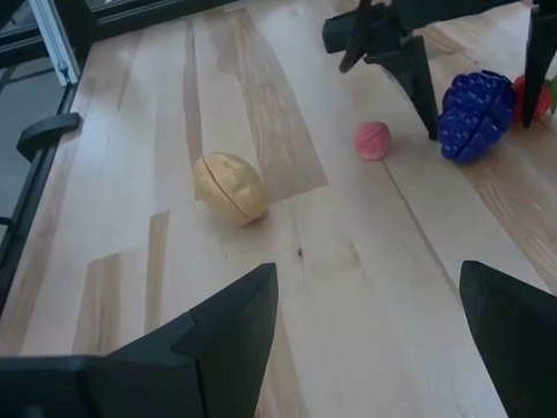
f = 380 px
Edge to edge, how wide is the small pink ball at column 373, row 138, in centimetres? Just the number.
2.6

